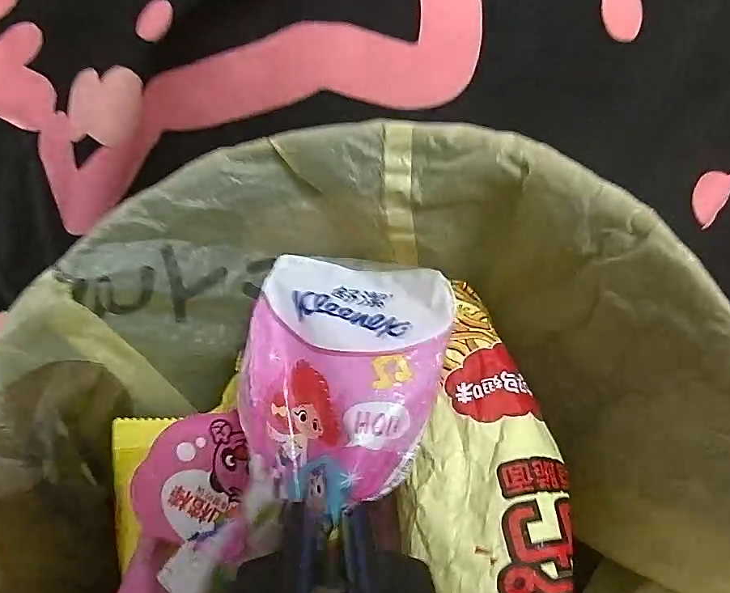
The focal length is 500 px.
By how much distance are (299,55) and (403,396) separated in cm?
15.8

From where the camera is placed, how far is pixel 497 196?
142mm

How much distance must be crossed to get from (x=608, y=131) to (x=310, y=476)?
0.28 m

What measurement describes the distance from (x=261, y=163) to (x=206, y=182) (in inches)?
0.74

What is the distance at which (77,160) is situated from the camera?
0.21 m

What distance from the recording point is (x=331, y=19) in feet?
0.64

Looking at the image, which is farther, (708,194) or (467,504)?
(708,194)

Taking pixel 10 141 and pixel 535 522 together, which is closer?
pixel 535 522

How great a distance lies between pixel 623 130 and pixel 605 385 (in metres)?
0.23

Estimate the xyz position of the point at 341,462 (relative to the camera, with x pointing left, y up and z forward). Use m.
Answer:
(0.005, -0.038, 0.112)

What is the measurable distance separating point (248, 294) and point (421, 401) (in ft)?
0.25

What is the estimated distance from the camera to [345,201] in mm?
161

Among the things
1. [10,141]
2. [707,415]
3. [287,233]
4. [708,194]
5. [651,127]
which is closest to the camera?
[707,415]

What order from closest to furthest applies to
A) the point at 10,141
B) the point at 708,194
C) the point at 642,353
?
the point at 642,353
the point at 10,141
the point at 708,194

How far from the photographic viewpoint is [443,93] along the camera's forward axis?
0.737 ft

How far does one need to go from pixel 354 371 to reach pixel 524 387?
5.1 cm

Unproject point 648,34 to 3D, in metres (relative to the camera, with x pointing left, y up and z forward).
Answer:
(-0.184, 0.181, 0.257)

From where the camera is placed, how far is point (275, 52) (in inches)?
7.82

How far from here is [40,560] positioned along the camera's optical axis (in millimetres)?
104

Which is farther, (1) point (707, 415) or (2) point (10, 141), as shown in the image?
(2) point (10, 141)

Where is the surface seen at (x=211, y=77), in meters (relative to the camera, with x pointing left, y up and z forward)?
(0.065, 0.100, 0.201)

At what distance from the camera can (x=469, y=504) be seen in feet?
0.37

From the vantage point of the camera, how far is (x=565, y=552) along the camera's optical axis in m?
0.11
